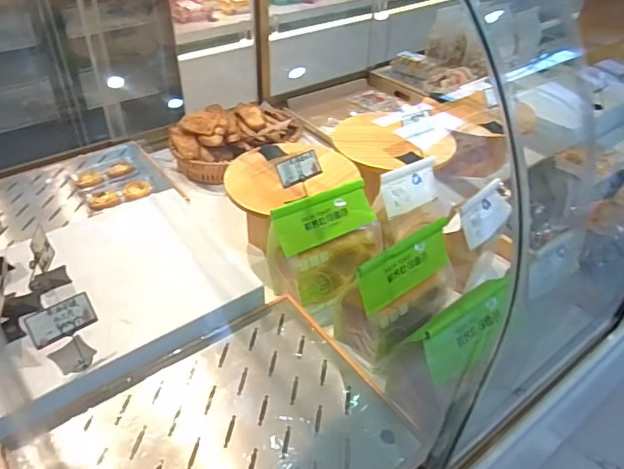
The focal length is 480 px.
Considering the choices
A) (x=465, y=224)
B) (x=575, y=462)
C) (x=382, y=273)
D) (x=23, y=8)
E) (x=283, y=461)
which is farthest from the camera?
(x=23, y=8)

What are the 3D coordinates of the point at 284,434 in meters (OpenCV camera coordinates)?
(-0.040, 0.281, 0.674)

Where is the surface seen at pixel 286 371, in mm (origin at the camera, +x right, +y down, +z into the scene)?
(-40, 214, 745)

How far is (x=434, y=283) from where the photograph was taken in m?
0.829

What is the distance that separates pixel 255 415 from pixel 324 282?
29.2 centimetres

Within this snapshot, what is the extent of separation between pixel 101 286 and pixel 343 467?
49.4 cm

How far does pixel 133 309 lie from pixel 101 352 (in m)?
0.093

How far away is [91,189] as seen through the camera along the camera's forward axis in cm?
107.7

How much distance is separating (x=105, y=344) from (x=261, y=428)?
0.273 meters

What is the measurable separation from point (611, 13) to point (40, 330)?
1.622 meters

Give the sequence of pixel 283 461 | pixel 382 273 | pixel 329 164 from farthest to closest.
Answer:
pixel 329 164, pixel 382 273, pixel 283 461

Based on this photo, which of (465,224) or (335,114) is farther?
(335,114)

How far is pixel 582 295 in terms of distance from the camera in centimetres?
87.0

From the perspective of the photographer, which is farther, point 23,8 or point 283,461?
point 23,8

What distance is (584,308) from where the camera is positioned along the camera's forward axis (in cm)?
89.4

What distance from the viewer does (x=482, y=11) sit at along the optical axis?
5.917 ft

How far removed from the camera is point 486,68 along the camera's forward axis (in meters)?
1.688

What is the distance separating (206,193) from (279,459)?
724 millimetres

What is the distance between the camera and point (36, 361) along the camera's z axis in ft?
2.255

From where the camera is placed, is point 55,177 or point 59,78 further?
point 59,78

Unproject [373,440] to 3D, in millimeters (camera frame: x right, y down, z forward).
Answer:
(86, 289, 680)

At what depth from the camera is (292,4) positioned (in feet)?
8.260

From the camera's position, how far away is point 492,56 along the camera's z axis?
1683 mm
